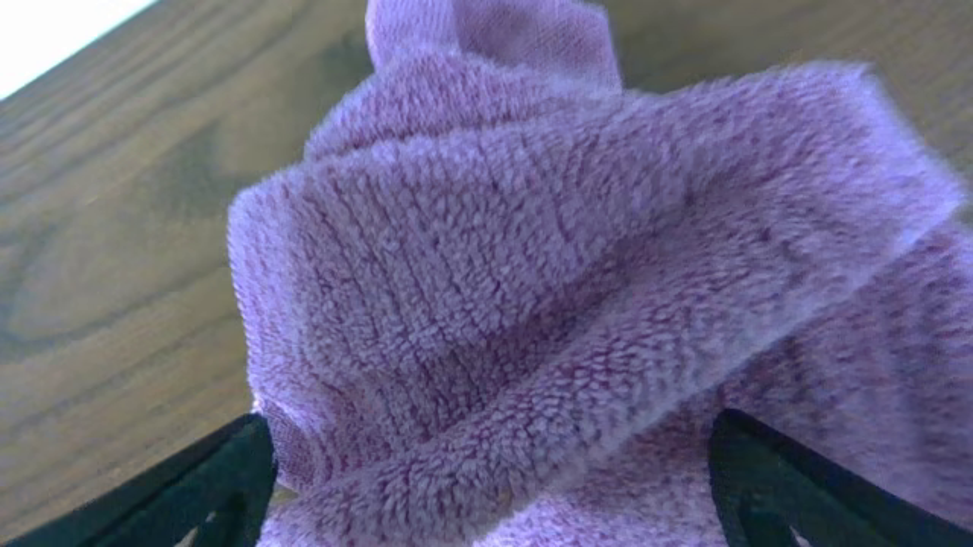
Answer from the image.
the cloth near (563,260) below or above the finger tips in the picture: above
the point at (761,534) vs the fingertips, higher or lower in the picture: lower
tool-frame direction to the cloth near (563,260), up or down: up
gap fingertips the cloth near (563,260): 1.6 inches
